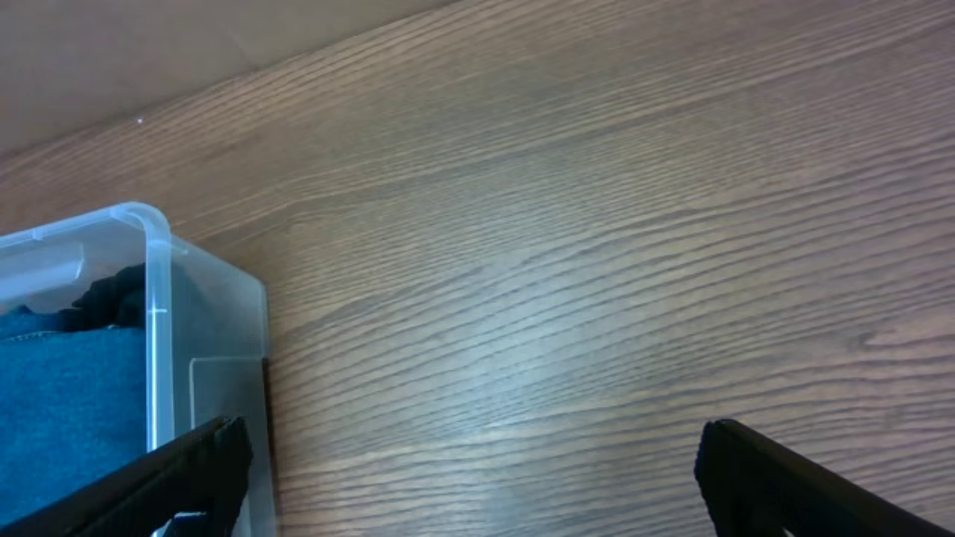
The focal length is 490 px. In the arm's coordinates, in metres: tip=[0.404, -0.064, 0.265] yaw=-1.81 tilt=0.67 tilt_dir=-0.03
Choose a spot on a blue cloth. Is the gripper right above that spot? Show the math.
Blue cloth: at (75, 373)
Where the gripper would land: (533, 394)
Gap right in the picture ≈ -0.264 m
Gap up in the picture ≈ 0.012 m
Picture right, in the arm's axes = (cos(yaw), sin(yaw)) = (cos(-1.81), sin(-1.81)) = (-0.237, -0.972)
Picture up, in the arm's axes = (-sin(yaw), cos(yaw)) = (0.972, -0.237)
Move = gap right × picture right + gap up × picture up = -0.264 × (-0.237, -0.972) + 0.012 × (0.972, -0.237) = (0.074, 0.254) m
Target = tip + move = (0.404, -0.064) + (0.074, 0.254) = (0.478, 0.190) m
Length of the move = √(0.074² + 0.254²) = 0.265 m
Lined up (within 0.02 m)? 0.265 ≥ 0.02, so no
